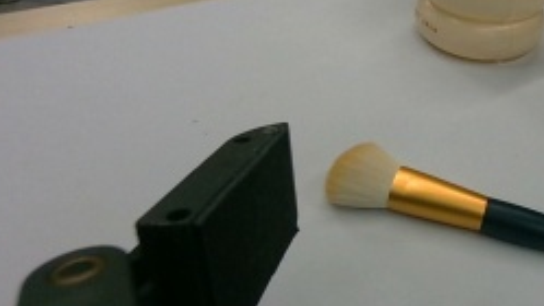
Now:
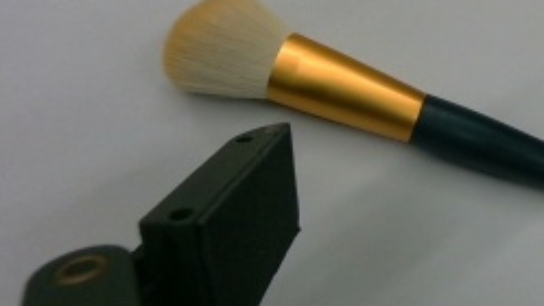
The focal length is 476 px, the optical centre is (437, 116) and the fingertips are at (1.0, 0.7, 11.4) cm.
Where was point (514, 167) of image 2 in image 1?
out of view
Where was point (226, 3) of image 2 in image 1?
[362, 150]
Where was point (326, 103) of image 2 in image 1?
[425, 207]
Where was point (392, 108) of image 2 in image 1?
[467, 207]
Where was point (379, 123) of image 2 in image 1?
[459, 217]
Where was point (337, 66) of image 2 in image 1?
[431, 183]
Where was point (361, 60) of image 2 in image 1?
[446, 179]
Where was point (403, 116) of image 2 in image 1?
[474, 212]
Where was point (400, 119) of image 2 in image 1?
[473, 213]
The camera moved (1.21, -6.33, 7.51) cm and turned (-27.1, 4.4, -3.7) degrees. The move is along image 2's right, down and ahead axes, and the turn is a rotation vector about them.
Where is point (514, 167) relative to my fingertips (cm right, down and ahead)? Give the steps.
In image 1: out of view, so can't triangulate
Depth by eye ≈ 15.3 cm
Right of the camera = (x - centre x) × depth / focal length = (514 - 437) × 15.3 / 476 = 2.5 cm
Down from the camera = (y - centre y) × depth / focal length = (167 - 116) × 15.3 / 476 = 1.6 cm
From the fingertips = (right, down, depth) - fingertips = (2.5, 1.6, 15.3) - (1.0, 0.7, 11.4) = (1.5, 0.9, 3.9) cm
Between the fingers? no
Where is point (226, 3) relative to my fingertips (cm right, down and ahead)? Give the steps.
In image 1: (362, 150)
Lens distortion: small
Corrected for the turn = (362, 150) rotated by (27.1, -4.4, 3.7) degrees = (321, -95)
Disparity in y = -95 - 3 = -98 px
Pixels from centre = -95 - 116 = -211 px
Depth = (focal length × move down - pixels from centre × move ahead) / disparity = (476 × (-6.33) - (-211) × 7.51) / (-98) = (-3013.08 - (-1584.61)) / (-98) = -1428.47 / (-98) = 14.6 cm
Right of the camera = (x - centre x) × depth / focal length = (226 - 437) × 14.6 / 476 = -6.5 cm
Down from the camera = (y - centre y) × depth / focal length = (3 - 116) × 14.6 / 476 = -3.5 cm
From the fingertips = (right, down, depth) - fingertips = (-6.5, -3.5, 14.6) - (1.0, 0.7, 11.4) = (-7.5, -4.2, 3.2) cm
Between the fingers? no
